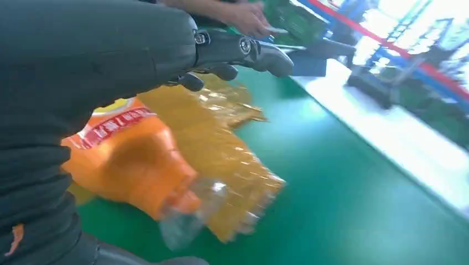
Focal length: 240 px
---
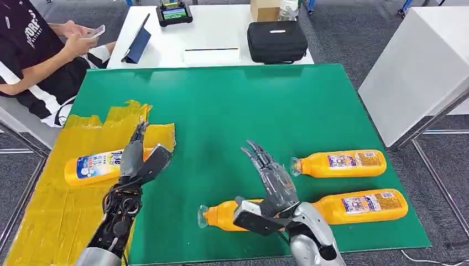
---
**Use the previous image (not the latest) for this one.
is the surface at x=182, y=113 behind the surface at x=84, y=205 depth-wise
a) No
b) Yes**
b

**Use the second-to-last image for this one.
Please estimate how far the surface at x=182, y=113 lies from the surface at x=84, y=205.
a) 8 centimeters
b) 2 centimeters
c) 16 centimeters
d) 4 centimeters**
c

